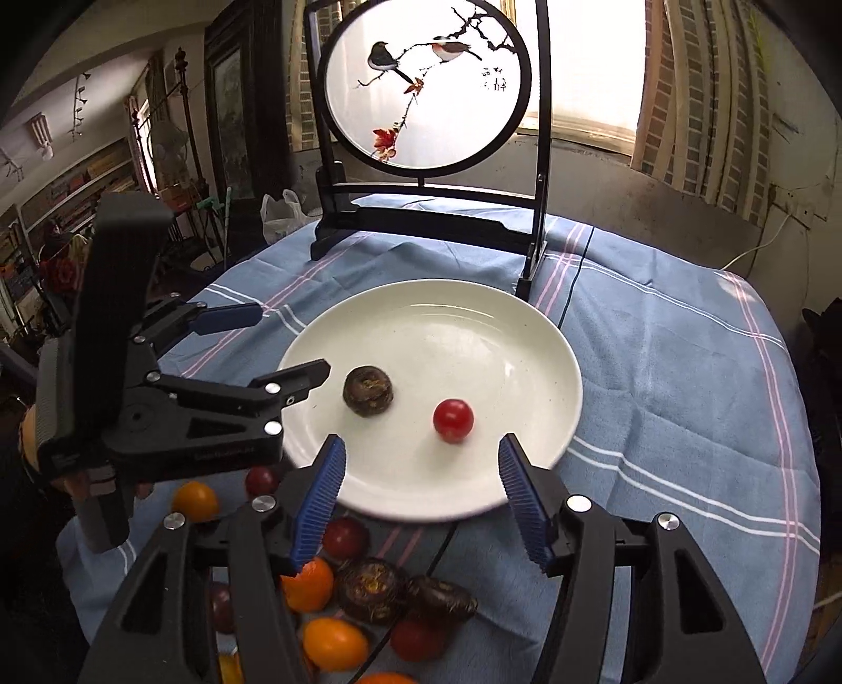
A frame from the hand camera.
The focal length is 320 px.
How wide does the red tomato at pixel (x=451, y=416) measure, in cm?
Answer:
About 2.9 centimetres, judging by the image.
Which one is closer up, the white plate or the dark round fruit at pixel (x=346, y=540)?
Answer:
The dark round fruit, by the look of it.
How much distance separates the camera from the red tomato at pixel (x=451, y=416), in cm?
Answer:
22.5 centimetres or so.
